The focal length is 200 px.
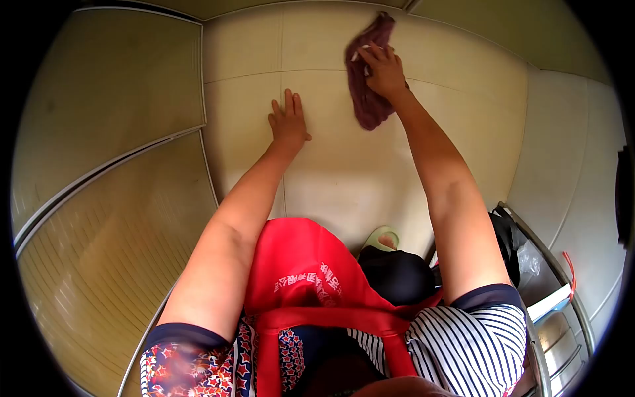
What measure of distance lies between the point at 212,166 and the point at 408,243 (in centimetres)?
67.9

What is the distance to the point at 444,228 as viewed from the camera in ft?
0.745

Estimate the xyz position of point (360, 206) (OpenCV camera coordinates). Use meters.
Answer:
(0.108, 0.026, 0.582)

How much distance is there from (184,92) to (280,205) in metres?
0.530

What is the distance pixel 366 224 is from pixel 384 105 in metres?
0.344

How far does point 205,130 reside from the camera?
1.785 feet

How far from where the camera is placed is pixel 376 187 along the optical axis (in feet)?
1.834

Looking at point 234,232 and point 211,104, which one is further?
point 211,104

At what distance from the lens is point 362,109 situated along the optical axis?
458mm

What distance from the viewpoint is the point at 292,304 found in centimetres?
39.4

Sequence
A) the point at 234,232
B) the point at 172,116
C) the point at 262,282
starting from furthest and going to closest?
the point at 172,116 > the point at 262,282 > the point at 234,232

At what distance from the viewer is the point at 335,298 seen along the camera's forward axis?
380 millimetres

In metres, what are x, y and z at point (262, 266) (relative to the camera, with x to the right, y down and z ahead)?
(-0.116, 0.133, 0.364)

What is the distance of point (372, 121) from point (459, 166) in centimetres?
27.4

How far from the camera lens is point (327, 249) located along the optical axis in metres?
0.409

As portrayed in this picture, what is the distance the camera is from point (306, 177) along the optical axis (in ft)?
1.892

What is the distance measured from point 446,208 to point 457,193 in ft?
0.088

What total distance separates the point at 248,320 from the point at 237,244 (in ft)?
0.397

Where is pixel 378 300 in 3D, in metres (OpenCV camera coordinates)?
(0.078, 0.143, 0.252)

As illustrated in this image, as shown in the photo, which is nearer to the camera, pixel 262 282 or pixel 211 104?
pixel 262 282

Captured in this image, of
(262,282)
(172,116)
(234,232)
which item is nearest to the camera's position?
(234,232)

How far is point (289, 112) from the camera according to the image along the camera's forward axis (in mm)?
452
